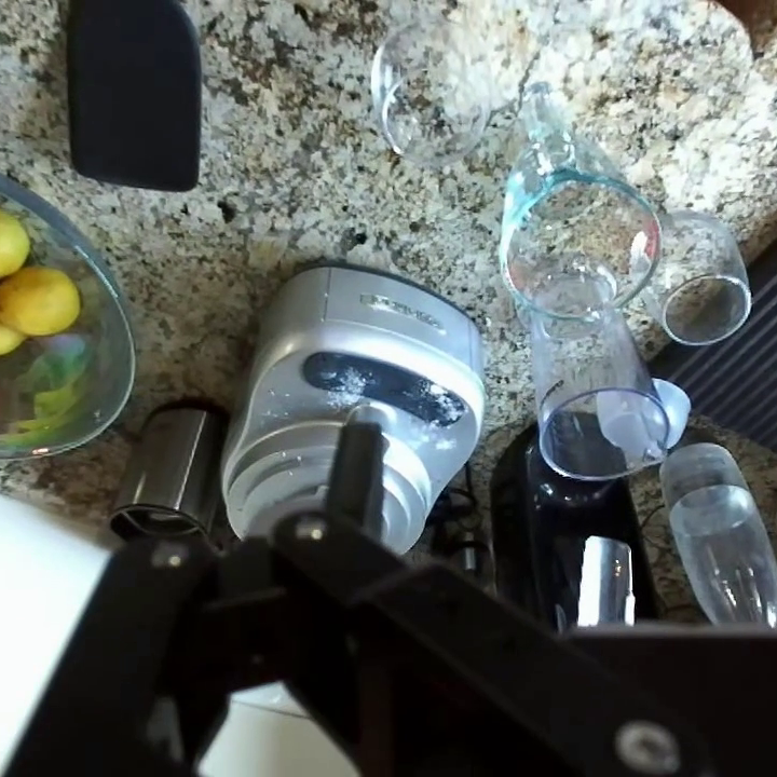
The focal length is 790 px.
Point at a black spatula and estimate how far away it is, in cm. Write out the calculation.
Location: (133, 39)
Edges: (69, 95), (201, 95)
Size in the image = 201 - 69 = 132 px
Actual size ≈ 9.5 cm
Depth = focal length · actual size / size in the image = 790 · 9.5 / 132 = 56.9 cm
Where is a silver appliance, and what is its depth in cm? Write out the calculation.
Location: (368, 346)
Edges: (247, 385), (471, 451)
Size in the image = √((471 - 247)² + (451 - 385)²) = 234 px
Actual size ≈ 19.4 cm
Depth = focal length · actual size / size in the image = 790 · 19.4 / 234 = 65.5 cm
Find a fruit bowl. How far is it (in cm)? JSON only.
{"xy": [18, 406], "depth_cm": 66.2}
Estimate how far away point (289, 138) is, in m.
0.627
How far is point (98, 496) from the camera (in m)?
0.769
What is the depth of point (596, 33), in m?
0.582
